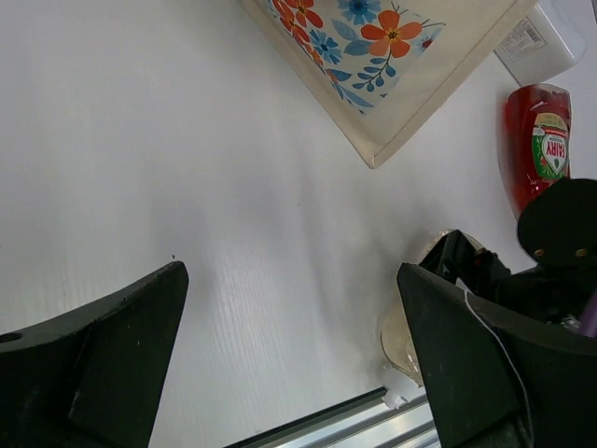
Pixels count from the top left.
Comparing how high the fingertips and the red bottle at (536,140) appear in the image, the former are lower.
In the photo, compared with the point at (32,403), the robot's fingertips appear higher.
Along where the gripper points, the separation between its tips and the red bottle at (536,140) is 29.5 centimetres.
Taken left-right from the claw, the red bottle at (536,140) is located 29.7 centimetres to the right.
